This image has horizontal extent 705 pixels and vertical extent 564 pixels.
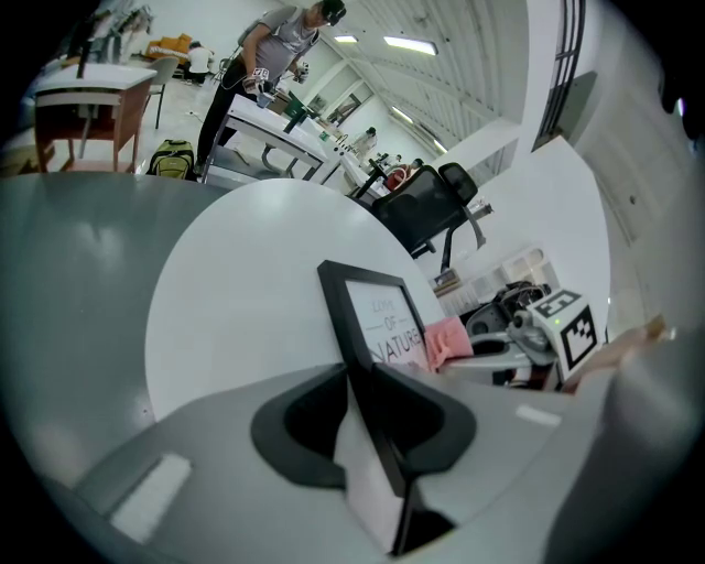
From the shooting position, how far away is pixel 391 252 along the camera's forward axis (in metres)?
0.331

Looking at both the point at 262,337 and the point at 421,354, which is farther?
the point at 421,354

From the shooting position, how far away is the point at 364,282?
17.5cm

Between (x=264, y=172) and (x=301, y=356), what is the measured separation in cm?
140.3

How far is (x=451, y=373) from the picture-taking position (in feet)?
0.524

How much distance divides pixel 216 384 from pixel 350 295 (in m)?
0.115

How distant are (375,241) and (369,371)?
22.8cm

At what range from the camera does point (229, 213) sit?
0.343 ft

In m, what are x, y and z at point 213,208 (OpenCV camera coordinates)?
(-0.105, -0.053, 0.094)

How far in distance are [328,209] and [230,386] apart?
0.735 feet

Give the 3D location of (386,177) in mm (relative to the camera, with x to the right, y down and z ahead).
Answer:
(200, -687, 995)

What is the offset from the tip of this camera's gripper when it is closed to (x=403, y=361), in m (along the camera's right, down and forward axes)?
(0.041, 0.030, 0.047)

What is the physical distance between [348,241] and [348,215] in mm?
72

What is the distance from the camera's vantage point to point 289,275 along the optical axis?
0.402 feet

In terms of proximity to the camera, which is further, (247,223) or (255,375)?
(247,223)

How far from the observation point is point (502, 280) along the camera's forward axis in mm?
1725

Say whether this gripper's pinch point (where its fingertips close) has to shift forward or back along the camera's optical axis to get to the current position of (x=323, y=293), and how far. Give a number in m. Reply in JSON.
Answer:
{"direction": "forward", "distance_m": 0.030}

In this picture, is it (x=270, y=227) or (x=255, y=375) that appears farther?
(x=270, y=227)

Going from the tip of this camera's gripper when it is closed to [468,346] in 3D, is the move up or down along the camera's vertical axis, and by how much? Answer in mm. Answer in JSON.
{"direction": "down", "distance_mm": 25}

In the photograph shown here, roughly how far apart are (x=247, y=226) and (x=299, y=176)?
107.34 inches

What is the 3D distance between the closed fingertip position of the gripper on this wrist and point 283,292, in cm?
7.5

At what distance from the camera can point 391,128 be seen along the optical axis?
4.393 meters

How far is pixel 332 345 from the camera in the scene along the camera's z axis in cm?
12.0

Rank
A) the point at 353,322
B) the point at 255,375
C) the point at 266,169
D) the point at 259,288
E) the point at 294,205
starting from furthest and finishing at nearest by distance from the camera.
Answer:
the point at 266,169, the point at 294,205, the point at 353,322, the point at 259,288, the point at 255,375

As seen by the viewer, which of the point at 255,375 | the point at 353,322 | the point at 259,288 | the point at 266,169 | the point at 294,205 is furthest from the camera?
the point at 266,169

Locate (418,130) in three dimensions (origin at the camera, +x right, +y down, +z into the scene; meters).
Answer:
(2.000, -4.863, 4.084)

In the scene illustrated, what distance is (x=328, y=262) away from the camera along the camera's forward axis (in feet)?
0.463
